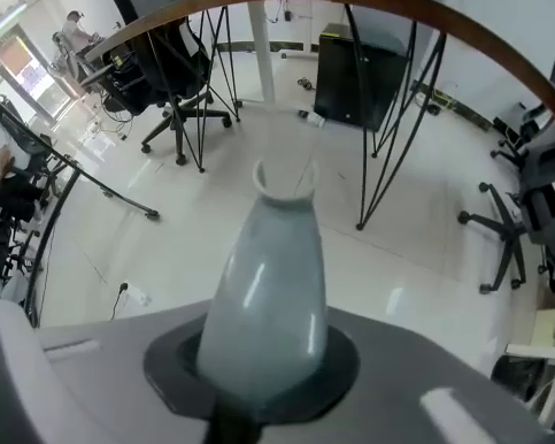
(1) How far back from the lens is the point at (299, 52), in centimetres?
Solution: 133.7 centimetres
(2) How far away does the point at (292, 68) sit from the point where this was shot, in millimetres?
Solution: 1234 millimetres
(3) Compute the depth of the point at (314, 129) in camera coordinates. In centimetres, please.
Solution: 96.3 centimetres
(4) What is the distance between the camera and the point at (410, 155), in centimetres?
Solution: 88.7 centimetres
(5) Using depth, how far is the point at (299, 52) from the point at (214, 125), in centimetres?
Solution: 134.3 centimetres
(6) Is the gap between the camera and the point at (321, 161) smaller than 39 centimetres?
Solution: no
